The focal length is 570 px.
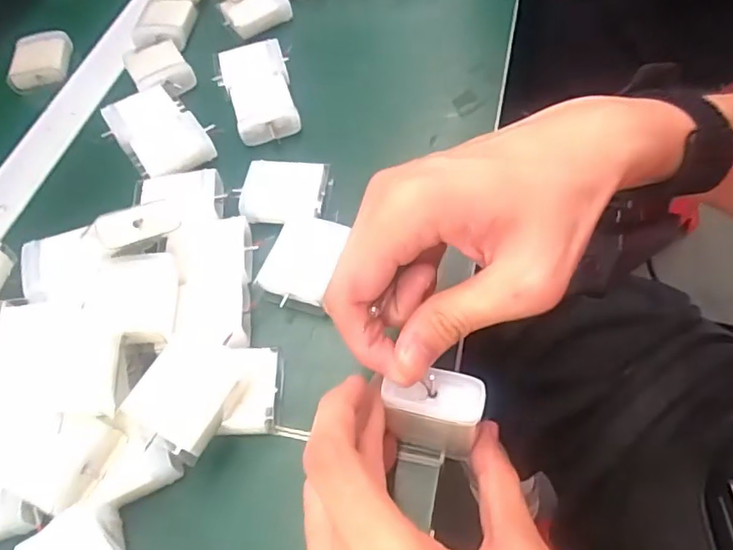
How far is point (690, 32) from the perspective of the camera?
712mm

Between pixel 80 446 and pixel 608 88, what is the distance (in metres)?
0.756

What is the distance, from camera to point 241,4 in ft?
1.526

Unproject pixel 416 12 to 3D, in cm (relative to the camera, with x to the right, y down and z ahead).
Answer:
(4.1, -21.6, 47.0)

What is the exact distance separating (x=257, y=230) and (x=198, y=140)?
0.281 feet

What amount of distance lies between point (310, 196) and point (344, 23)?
0.631ft

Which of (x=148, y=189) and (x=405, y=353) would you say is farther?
(x=148, y=189)

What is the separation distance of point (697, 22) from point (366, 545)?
2.538ft

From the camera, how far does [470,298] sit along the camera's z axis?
22.1 cm

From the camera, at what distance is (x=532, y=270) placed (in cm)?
21.2

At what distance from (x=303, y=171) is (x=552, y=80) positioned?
20.86 inches

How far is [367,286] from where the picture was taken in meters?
0.221

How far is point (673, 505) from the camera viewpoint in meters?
0.382

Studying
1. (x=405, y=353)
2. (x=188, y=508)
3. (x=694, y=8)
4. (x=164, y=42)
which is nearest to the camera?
(x=405, y=353)

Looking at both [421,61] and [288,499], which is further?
[421,61]

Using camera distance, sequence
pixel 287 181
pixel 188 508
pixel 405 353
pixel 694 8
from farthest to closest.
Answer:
pixel 694 8 > pixel 287 181 > pixel 188 508 > pixel 405 353

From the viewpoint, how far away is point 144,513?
26.3cm

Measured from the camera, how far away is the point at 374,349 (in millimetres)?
226

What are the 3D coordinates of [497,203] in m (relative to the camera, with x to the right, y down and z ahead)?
(0.049, -0.027, 0.214)

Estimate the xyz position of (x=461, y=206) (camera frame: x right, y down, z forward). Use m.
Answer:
(0.035, -0.025, 0.210)

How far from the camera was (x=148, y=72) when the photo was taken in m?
0.429

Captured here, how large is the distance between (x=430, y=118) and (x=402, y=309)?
20.0 cm

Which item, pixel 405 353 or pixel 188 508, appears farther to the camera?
pixel 188 508
